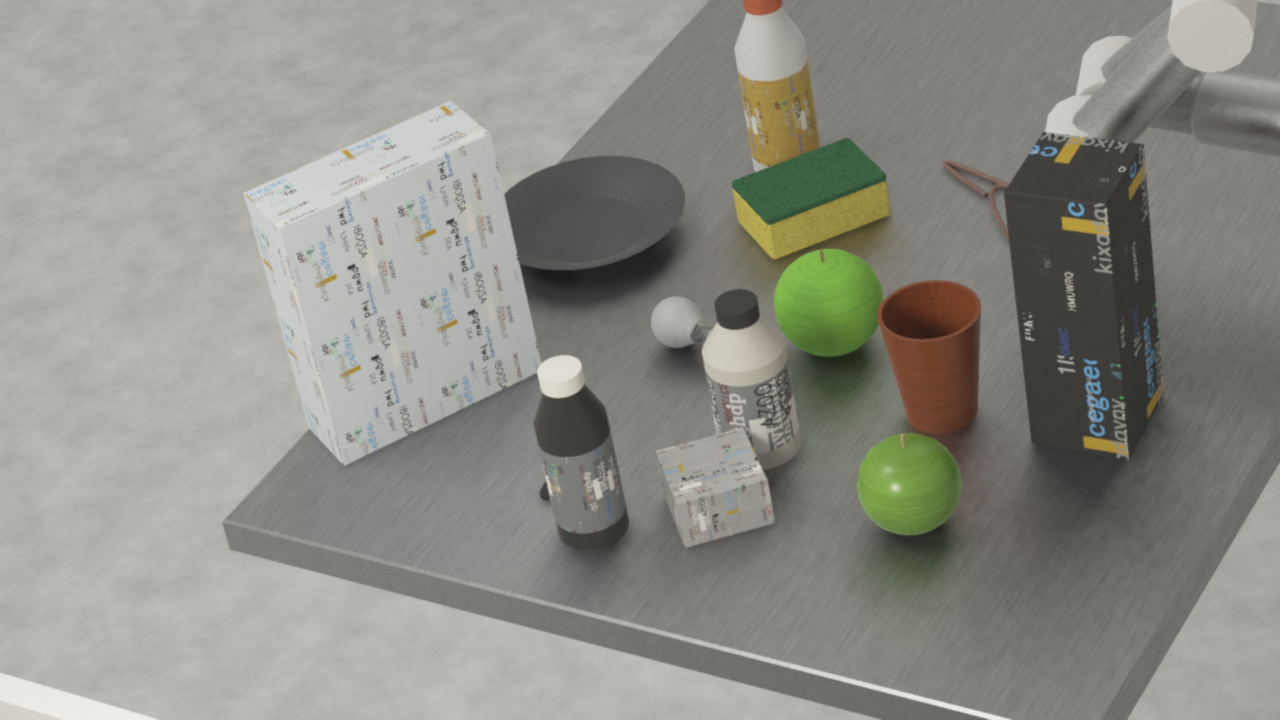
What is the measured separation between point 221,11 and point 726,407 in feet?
8.74

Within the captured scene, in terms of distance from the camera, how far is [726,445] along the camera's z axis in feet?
7.31

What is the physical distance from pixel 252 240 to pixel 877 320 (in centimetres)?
202.8

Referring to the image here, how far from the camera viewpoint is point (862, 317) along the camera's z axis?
7.608ft

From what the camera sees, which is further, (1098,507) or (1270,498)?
(1270,498)

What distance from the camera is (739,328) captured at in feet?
7.25

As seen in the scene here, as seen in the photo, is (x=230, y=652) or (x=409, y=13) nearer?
(x=230, y=652)

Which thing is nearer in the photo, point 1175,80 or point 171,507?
point 1175,80

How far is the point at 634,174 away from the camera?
2.57m

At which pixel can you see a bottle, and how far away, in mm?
(578,458), 2177 mm

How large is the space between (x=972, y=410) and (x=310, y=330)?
47.1 centimetres

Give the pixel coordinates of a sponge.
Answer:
(811, 198)

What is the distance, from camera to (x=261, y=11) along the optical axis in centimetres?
473.7

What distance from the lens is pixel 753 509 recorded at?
220.3 cm

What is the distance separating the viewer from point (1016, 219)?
212.5 cm

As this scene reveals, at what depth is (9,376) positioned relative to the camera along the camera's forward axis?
4075mm

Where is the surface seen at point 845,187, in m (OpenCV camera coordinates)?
(0.157, -0.132, 2.465)

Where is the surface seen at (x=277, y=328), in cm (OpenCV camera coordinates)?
(-45.8, -4.0, 406.5)

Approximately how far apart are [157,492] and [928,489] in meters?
1.85
